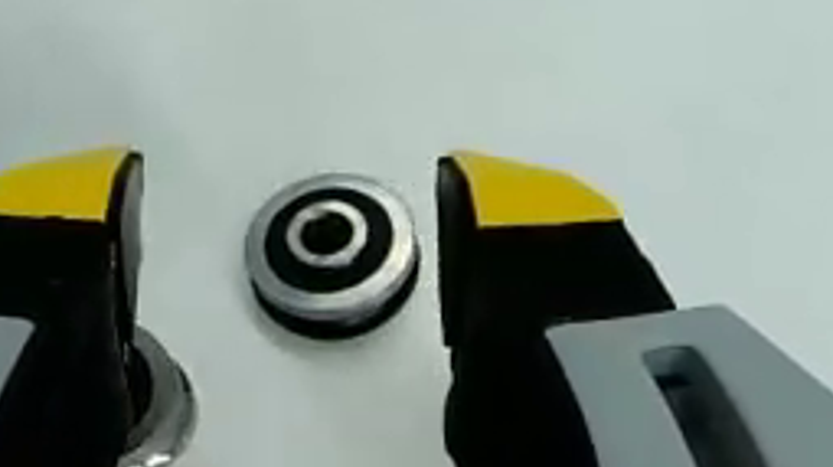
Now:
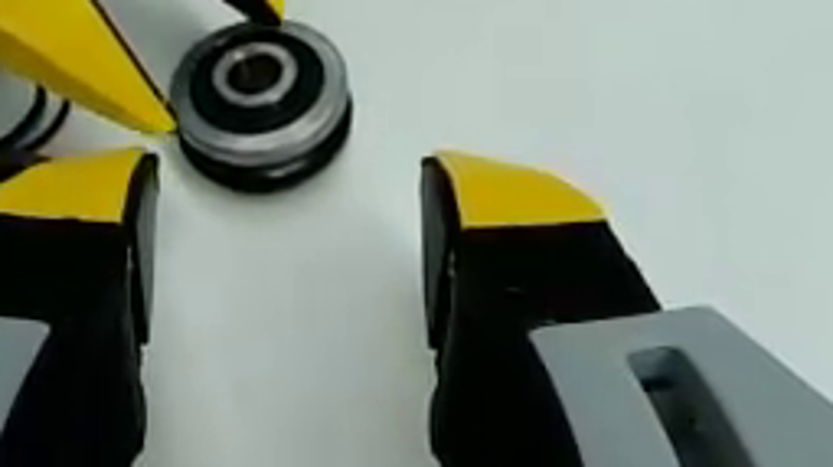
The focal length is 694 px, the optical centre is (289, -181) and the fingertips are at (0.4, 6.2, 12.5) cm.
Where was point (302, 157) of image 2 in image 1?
[374, 309]
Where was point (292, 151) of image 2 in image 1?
[365, 306]
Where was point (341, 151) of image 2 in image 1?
[408, 293]
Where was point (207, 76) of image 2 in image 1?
[280, 235]
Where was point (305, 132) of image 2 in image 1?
[377, 287]
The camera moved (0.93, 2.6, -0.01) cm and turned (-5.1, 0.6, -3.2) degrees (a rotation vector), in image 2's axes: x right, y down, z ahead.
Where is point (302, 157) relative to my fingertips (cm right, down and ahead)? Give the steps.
In image 1: (374, 309)
Lens distortion: too large to triangulate
Depth by eye ≈ 13.9 cm
Right of the camera ≈ 0.3 cm
Down from the camera ≈ 7.4 cm
From the fingertips = (right, down, depth) − fingertips = (0.3, 7.4, 13.9) − (0.4, 6.2, 12.5) = (-0.1, 1.2, 1.4) cm
Would closing now pinch that exact spot? maybe
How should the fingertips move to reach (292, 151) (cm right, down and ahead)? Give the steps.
In image 1: (365, 306)
Lens distortion: too large to triangulate
Depth by eye ≈ 13.7 cm
Right of the camera ≈ 0.1 cm
Down from the camera ≈ 7.1 cm
From the fingertips = (right, down, depth) − fingertips = (0.1, 7.1, 13.7) − (0.4, 6.2, 12.5) = (-0.3, 0.9, 1.2) cm
Would closing now pinch that exact spot? maybe
